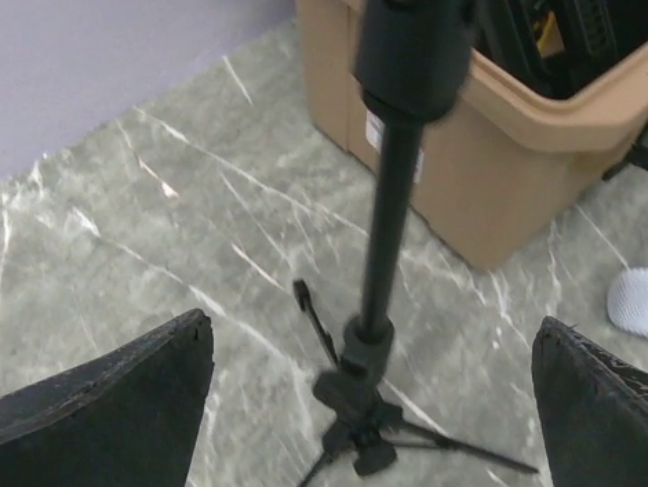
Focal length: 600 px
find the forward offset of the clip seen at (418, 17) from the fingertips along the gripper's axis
Approx. 14 millimeters.

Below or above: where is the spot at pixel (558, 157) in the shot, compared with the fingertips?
Above.

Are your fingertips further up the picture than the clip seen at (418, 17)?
No.

